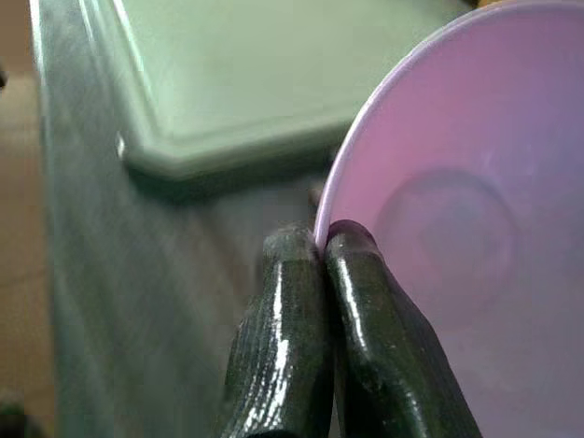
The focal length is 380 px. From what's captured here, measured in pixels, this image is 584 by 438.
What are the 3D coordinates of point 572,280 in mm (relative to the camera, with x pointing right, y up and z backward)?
(104, -23, -140)

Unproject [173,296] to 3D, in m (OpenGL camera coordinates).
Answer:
(-0.048, -0.031, -0.152)

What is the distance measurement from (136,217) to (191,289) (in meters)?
0.045

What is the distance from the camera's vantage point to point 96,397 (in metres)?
0.129

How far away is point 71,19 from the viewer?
25.3 centimetres

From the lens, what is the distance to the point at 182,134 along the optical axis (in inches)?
6.92

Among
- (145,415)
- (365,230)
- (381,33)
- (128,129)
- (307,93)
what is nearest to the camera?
(365,230)

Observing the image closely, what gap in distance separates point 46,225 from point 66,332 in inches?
2.06

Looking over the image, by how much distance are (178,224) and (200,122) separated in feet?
0.166

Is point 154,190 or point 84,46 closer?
point 154,190

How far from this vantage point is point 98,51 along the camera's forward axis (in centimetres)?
21.0

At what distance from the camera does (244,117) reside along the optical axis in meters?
0.189

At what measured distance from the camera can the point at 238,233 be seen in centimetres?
17.3

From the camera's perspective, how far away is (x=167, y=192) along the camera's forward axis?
0.177 m

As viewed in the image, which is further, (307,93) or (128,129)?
(307,93)

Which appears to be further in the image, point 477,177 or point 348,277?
point 477,177

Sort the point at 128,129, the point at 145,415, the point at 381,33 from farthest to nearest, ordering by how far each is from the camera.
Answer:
the point at 381,33 → the point at 128,129 → the point at 145,415

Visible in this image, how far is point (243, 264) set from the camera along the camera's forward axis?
0.164 m

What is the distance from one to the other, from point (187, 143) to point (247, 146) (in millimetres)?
28

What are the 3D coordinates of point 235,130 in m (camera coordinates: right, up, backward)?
(-0.027, 0.043, -0.183)

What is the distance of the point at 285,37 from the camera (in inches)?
9.32

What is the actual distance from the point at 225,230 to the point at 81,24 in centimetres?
19.0

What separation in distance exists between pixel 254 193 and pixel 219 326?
0.220ft
